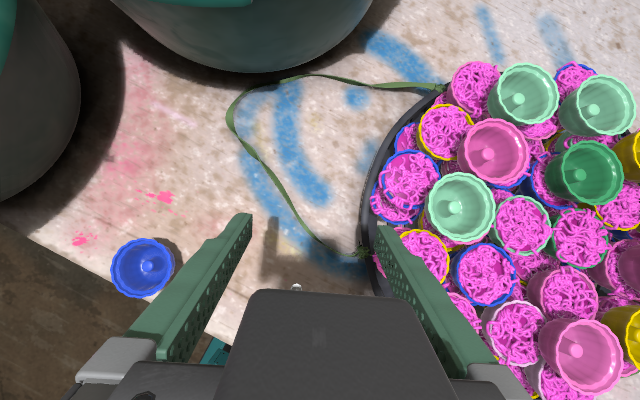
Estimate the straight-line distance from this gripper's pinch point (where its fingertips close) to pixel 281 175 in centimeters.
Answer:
15.0

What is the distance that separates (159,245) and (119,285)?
0.054 metres

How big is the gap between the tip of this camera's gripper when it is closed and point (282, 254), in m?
0.138

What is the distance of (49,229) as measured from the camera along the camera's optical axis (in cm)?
28.0

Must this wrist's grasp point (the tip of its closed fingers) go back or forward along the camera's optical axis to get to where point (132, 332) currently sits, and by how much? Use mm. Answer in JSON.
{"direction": "back", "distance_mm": 96}

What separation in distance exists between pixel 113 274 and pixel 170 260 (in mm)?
56

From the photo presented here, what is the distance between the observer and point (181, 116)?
0.303 meters

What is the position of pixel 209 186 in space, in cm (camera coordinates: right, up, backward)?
(-12.9, 1.6, -29.6)

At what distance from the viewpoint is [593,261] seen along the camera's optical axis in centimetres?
24.8

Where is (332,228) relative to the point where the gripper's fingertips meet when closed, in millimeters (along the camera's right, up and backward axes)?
(18, -13, -132)

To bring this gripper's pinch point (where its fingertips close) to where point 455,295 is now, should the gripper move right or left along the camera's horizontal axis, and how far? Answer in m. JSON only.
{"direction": "right", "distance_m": 0.130}

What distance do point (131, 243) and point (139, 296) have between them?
0.054m

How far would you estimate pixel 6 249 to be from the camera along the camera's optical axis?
0.962 metres

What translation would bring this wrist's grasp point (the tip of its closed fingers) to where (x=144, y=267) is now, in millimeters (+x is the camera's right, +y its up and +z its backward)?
(-179, -50, -97)

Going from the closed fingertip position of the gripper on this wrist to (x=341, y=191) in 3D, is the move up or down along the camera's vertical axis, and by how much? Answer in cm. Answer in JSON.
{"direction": "up", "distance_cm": 3.0}

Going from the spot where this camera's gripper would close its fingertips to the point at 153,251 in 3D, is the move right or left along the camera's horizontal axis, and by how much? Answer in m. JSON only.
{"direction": "left", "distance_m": 0.182}

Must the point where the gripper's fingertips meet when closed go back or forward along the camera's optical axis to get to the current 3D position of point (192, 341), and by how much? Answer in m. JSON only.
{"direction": "back", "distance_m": 0.082}

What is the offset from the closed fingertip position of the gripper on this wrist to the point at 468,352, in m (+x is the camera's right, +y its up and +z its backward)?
(0.049, -0.026, 0.091)

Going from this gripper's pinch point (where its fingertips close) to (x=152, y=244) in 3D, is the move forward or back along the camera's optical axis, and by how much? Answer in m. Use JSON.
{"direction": "forward", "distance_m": 0.095}

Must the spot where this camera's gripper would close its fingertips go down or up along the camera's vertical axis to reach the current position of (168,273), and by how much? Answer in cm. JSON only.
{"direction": "down", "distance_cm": 5.4}
